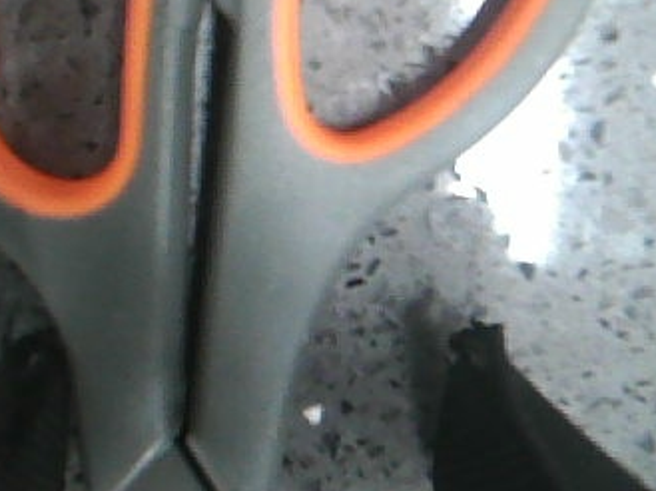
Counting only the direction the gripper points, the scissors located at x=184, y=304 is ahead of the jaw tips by 1 centimetre.
